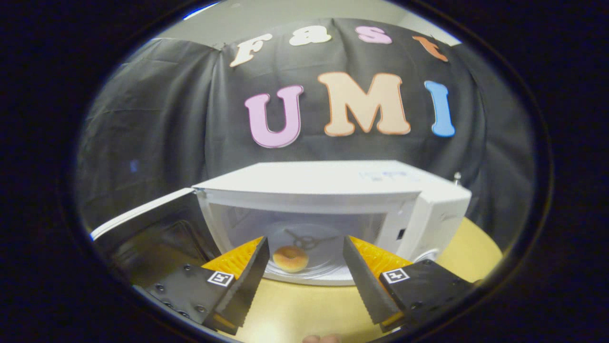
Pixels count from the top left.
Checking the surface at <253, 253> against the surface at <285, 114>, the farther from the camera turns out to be the surface at <285, 114>.
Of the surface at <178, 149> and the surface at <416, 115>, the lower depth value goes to the surface at <416, 115>.
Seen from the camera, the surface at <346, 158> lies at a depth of sixty-two centimetres.
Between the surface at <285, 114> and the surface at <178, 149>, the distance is seventy-three centimetres.
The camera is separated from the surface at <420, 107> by forty-eight centimetres.
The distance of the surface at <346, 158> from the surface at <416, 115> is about forty-two centimetres.
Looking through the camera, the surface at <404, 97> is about forty-nine centimetres away.
